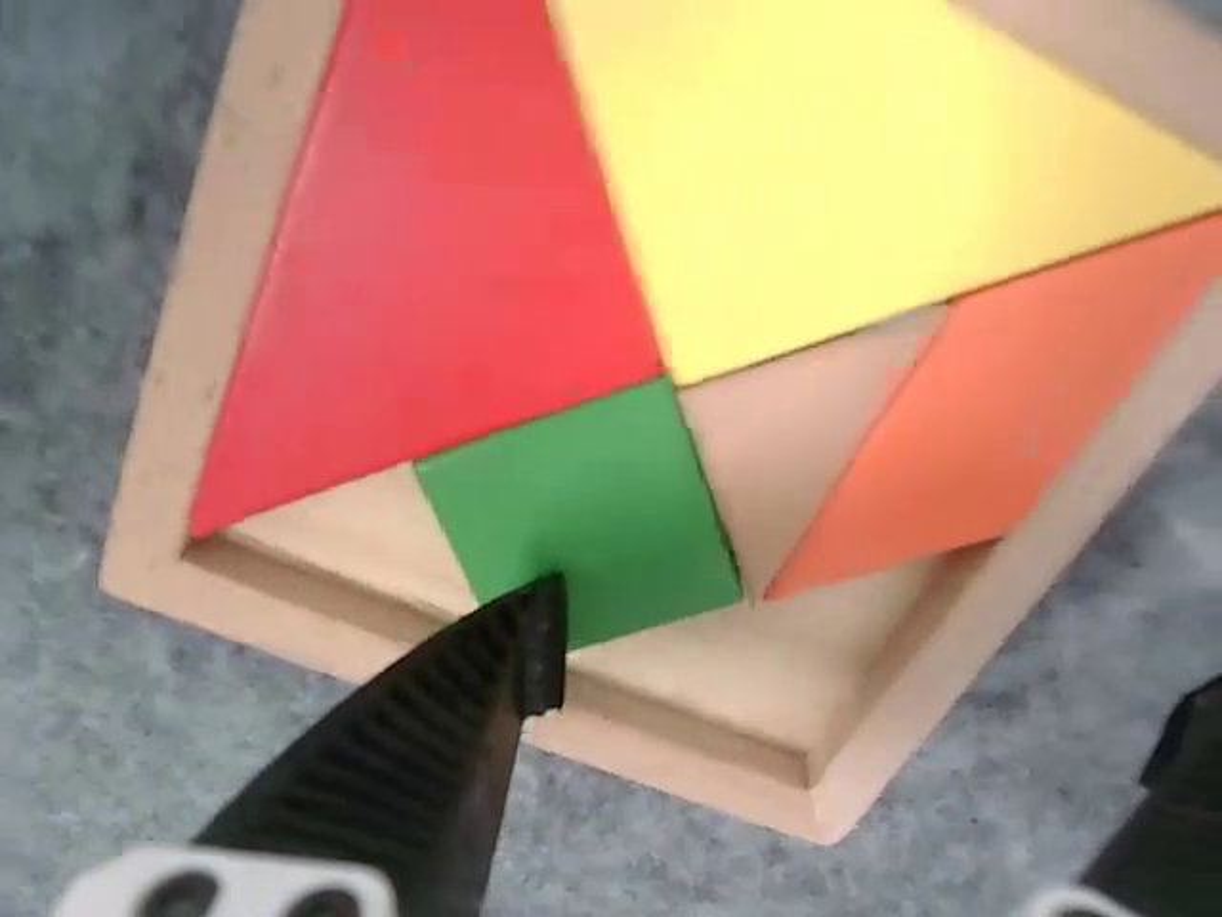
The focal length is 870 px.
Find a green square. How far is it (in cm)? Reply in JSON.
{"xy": [583, 505], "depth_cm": 12.0}
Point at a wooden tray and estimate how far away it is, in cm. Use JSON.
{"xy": [174, 554], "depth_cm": 12.3}
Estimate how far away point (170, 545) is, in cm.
12.2
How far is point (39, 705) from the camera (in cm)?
14.2
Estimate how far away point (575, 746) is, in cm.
13.7
